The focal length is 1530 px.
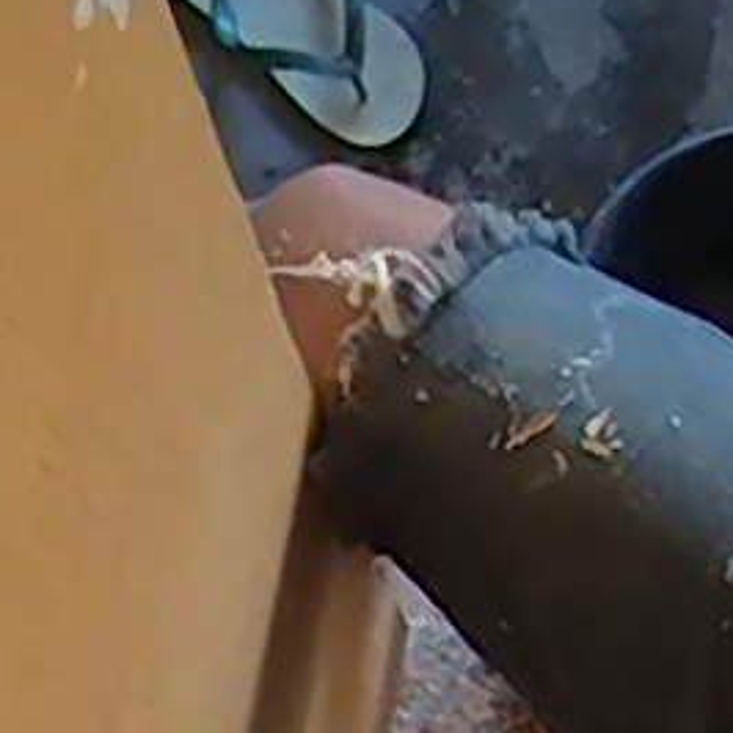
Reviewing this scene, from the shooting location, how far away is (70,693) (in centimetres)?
32.1

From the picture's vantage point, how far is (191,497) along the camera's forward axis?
381mm

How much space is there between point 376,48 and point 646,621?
0.777m

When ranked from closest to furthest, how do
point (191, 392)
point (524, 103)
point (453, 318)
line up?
point (191, 392), point (453, 318), point (524, 103)

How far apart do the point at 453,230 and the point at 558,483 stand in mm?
105

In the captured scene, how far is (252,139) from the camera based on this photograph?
1.218 metres

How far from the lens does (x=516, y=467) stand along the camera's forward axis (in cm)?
52.2

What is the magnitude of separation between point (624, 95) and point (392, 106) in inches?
7.27

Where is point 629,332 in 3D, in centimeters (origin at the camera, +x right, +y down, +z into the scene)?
(9.3, -1.2, 53.4)

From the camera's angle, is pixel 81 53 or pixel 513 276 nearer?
pixel 81 53

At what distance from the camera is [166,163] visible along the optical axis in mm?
315

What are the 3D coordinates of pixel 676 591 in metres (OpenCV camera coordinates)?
(0.101, 0.073, 0.498)

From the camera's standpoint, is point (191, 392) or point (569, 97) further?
point (569, 97)

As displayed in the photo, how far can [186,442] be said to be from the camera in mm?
365

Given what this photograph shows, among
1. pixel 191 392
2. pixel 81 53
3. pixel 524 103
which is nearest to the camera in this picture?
pixel 81 53

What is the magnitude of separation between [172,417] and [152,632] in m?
0.059

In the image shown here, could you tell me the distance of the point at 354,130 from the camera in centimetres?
121.0

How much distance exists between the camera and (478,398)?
0.527 metres

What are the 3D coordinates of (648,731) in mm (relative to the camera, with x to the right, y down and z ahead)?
(95, 123, 516)

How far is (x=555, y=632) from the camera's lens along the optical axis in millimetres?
532

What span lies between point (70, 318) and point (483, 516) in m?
0.280

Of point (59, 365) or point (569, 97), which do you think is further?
point (569, 97)

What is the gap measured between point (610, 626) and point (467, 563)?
0.195 feet
